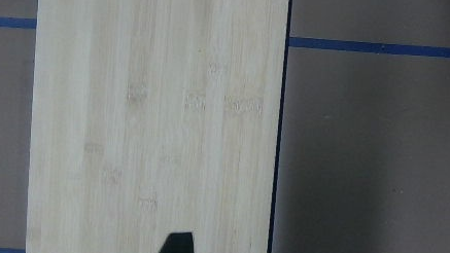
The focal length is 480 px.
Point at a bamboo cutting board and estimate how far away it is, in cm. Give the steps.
Pixel: (159, 64)
Endpoints: (34, 88), (278, 106)
Size in pixels = sqrt((278 - 34)^2 + (106 - 88)^2) = 245 px
True size ≈ 24.1 cm
Depth = focal length * true size / size in pixels = 480 * 24.1 / 245 = 47.2 cm
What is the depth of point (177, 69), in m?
0.47
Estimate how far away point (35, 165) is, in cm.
47.7
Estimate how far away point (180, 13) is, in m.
0.47
